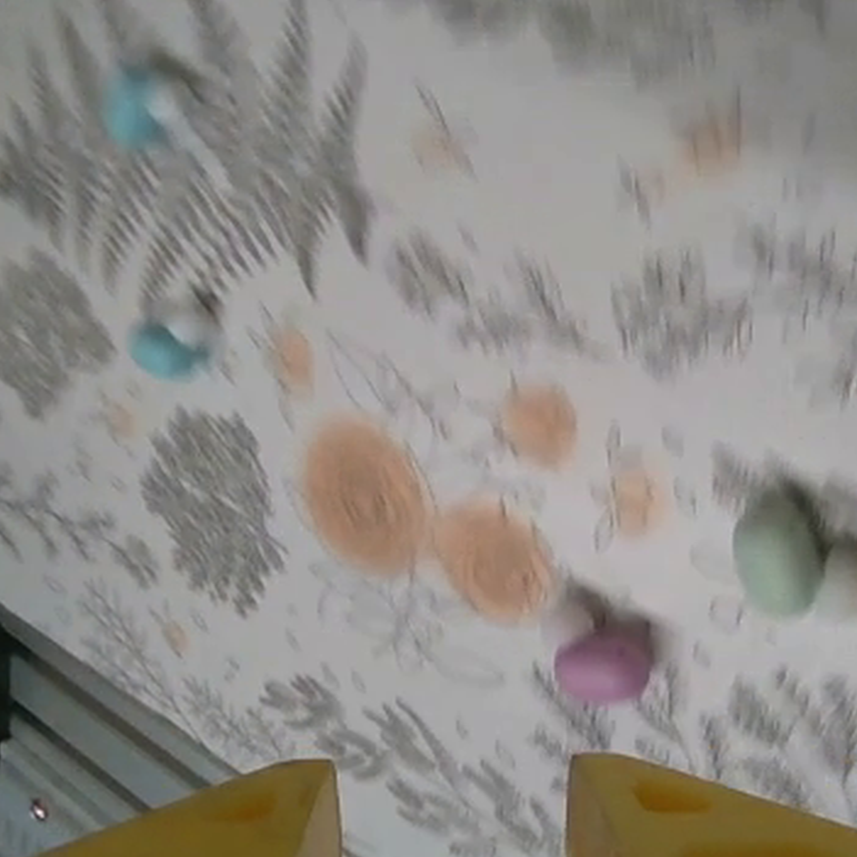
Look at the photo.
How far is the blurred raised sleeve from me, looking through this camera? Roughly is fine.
can't see any blurred raised sleeve
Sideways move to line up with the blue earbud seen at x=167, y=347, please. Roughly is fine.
8 cm left
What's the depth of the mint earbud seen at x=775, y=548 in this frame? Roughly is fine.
roughly 19 cm
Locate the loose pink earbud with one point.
x=601, y=660
